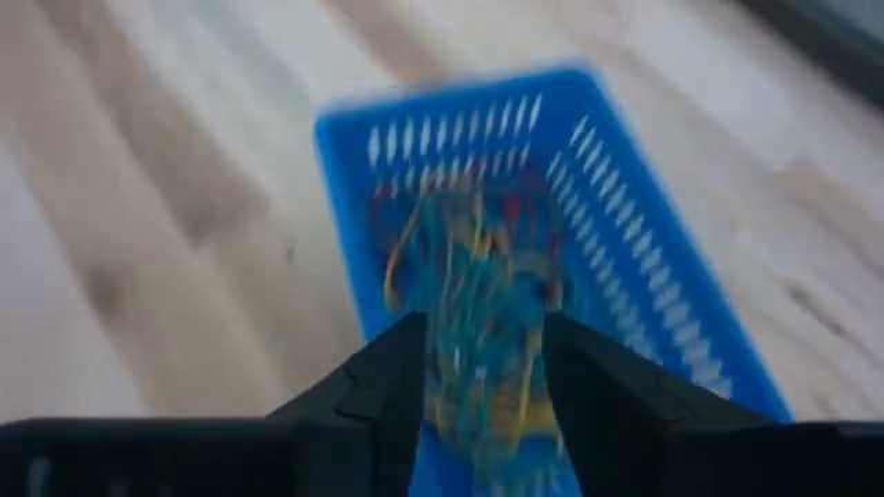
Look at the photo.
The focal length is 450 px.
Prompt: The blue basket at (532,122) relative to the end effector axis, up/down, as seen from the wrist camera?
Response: 40 mm up

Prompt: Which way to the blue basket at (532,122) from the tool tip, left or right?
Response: right

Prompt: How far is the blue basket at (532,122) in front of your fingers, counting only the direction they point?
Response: 108 mm

